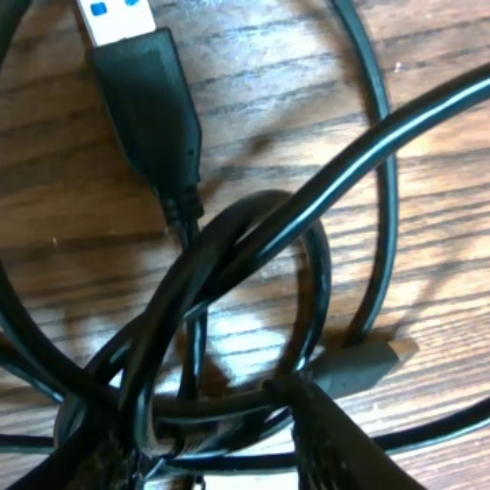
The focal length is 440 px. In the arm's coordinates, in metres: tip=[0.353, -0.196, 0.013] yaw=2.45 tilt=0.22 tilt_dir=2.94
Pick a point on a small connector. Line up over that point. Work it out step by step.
Small connector: at (119, 19)
Where the gripper would land: (211, 361)
Error right in the image ≈ -0.017 m
Error up in the image ≈ 0.075 m
Image right, in the arm's axes = (cos(yaw), sin(yaw)) = (cos(2.45), sin(2.45)) = (-0.770, 0.638)
Image up, in the arm's axes = (-sin(yaw), cos(yaw)) = (-0.638, -0.770)
Move = error right × image right + error up × image up = -0.017 × (-0.770, 0.638) + 0.075 × (-0.638, -0.770) = (-0.035, -0.069) m
Goal = tip + move = (0.353, -0.196) + (-0.035, -0.069) = (0.318, -0.265) m
Length of the move = √((-0.035)² + (-0.069)²) = 0.077 m
Lined up before moving (within 0.02 m)? 0.077 ≥ 0.02, so no
